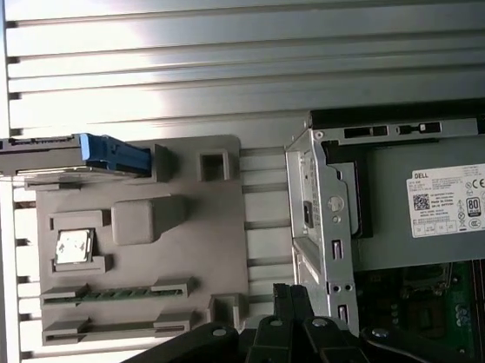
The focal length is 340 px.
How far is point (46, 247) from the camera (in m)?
0.36
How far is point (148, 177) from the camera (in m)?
0.33
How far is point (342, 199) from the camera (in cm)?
20.3
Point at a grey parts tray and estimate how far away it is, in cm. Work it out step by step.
Position in the image: (170, 245)
Endpoints: (39, 246), (243, 232)
Span in pixels = sqrt((243 - 39)**2 + (246 - 232)**2) = 204 px
Actual span ~ 21.7 cm
Depth = focal length * actual span / span in pixels = 340 * 21.7 / 204 = 36.2 cm
